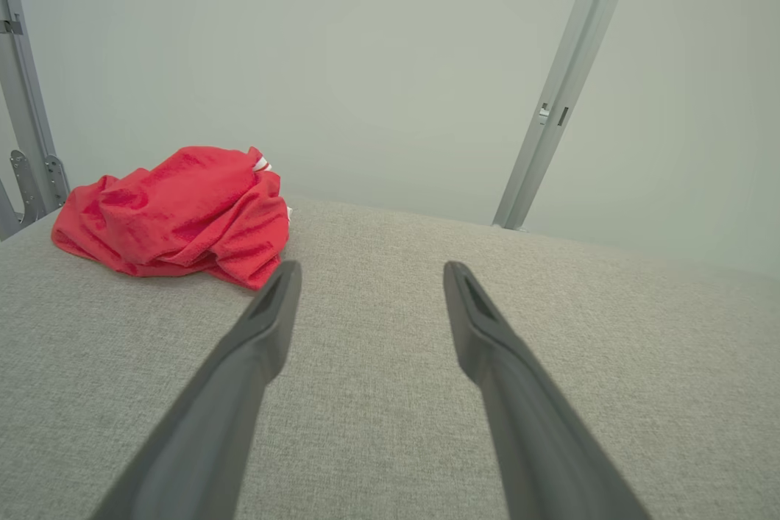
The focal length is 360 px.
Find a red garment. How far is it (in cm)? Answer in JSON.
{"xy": [176, 214], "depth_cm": 26.4}
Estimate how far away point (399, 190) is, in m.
0.767
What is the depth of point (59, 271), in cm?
28.1
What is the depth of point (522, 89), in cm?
65.5
